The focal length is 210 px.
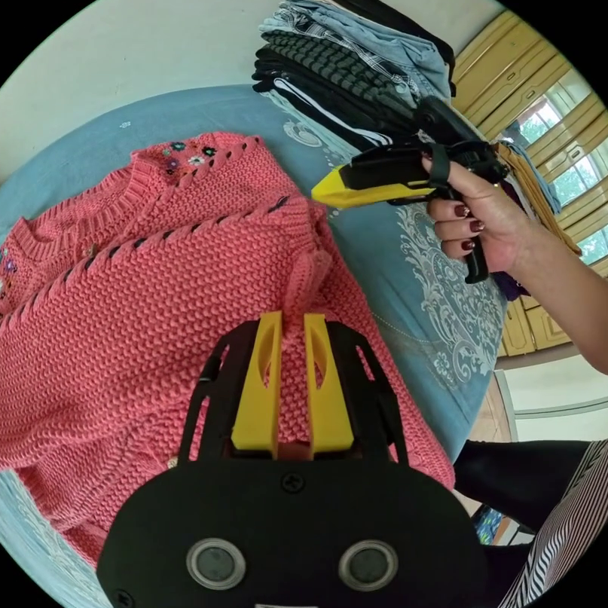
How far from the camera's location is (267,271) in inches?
7.61

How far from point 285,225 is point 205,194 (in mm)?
107

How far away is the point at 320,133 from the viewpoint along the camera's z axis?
0.412 m

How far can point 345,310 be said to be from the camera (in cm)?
24.0

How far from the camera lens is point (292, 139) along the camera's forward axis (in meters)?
0.381

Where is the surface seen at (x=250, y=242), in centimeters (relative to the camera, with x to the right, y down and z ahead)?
(-5.1, -6.1, 19.7)

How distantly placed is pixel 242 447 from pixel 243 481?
16 millimetres

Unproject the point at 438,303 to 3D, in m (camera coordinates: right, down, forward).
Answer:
(0.260, -0.006, 0.361)

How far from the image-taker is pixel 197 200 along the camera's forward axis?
208mm

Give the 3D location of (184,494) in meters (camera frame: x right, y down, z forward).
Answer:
(-0.032, 0.050, 0.036)

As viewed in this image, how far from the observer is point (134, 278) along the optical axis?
151mm

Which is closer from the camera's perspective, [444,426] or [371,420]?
[371,420]

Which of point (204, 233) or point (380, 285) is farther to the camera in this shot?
point (380, 285)

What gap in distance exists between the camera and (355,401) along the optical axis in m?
0.072

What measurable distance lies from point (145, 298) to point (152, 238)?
0.063 meters

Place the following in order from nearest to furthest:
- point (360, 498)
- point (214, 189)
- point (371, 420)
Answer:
1. point (360, 498)
2. point (371, 420)
3. point (214, 189)

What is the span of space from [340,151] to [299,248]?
0.362m

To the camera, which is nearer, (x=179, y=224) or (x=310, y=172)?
(x=179, y=224)

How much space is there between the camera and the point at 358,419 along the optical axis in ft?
0.217

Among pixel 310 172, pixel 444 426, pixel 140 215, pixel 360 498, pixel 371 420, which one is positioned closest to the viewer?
pixel 360 498

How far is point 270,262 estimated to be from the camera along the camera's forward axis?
0.197 metres

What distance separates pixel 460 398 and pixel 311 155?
0.553 meters

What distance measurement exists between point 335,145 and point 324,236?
31.7cm
